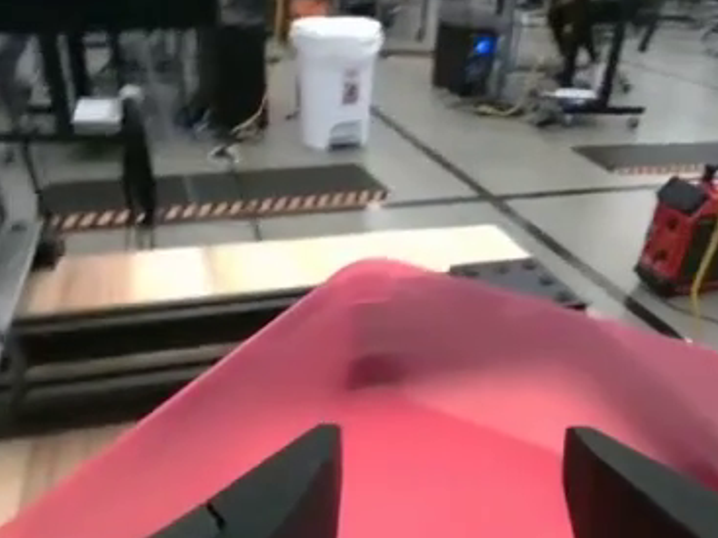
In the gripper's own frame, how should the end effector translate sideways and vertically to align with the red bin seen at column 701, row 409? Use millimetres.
Right 107 mm / down 52 mm.
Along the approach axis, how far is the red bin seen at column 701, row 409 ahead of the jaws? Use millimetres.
122 mm.
